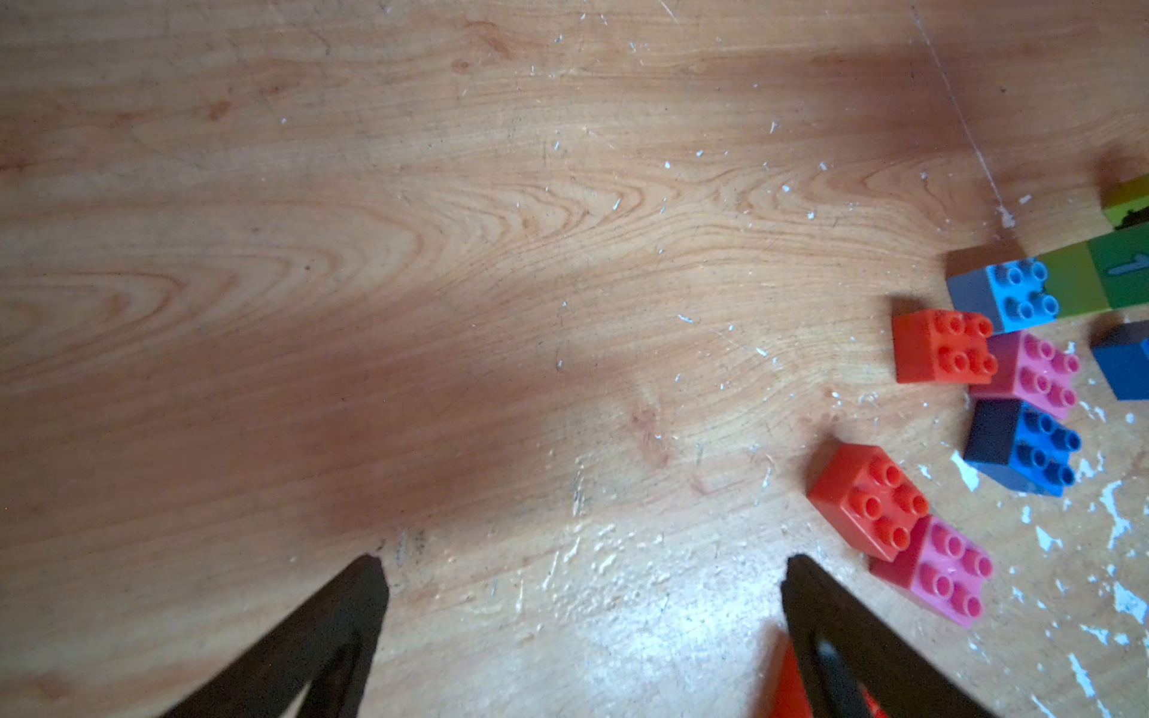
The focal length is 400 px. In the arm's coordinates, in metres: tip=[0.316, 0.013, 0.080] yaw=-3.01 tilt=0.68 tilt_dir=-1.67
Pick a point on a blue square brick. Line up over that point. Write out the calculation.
Blue square brick: at (1019, 447)
Spot straight below the gripper: (550, 519)
Error right in the picture ≈ 0.214 m
Error up in the picture ≈ 0.023 m
Picture right, in the arm's axes = (cos(yaw), sin(yaw)) = (cos(-3.01), sin(-3.01)) = (-0.991, -0.131)
Picture up, in the arm's axes = (-sin(yaw), cos(yaw)) = (0.131, -0.991)
Move = error right × picture right + error up × picture up = 0.214 × (-0.991, -0.131) + 0.023 × (0.131, -0.991) = (-0.209, -0.051) m
New position = tip + move = (0.316, 0.013) + (-0.209, -0.051) = (0.107, -0.038) m
Length of the move = √((-0.209)² + (-0.051)²) = 0.215 m
Already lined up (within 0.02 m)? 0.215 ≥ 0.02, so no
